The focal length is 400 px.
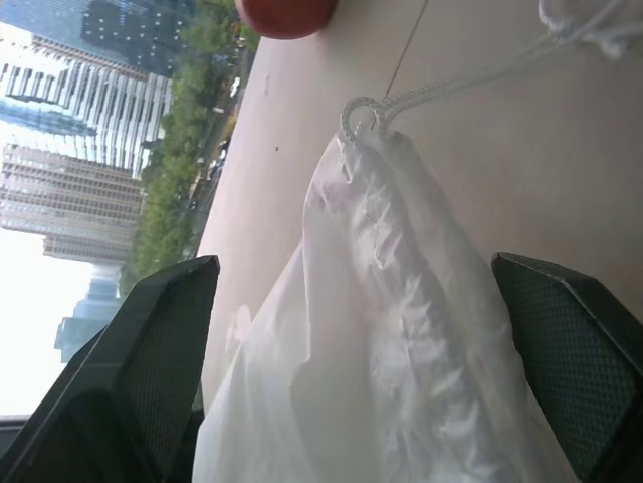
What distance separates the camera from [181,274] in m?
0.080

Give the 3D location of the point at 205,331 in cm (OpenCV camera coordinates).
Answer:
(-2.7, 2.0, 9.1)

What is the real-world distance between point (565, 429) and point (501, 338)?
0.76 inches

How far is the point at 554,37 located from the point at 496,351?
119mm

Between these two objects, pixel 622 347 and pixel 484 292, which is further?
pixel 484 292

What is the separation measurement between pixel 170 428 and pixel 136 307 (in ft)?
0.072

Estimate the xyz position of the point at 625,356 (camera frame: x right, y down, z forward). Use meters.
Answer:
(0.045, 0.017, 0.058)

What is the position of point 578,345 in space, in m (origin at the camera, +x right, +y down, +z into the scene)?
(0.044, 0.018, 0.067)

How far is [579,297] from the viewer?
6.7 centimetres

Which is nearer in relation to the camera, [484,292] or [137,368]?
[137,368]

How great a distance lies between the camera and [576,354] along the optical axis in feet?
0.223

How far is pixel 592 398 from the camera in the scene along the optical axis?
2.53 inches

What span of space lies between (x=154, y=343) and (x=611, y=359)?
0.072 m

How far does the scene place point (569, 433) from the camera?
0.228ft

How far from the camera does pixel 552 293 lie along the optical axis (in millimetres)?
73

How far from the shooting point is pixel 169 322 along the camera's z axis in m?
0.070

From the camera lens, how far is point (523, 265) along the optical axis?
81mm

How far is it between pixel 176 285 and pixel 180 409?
0.075 ft

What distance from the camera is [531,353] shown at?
0.079 m
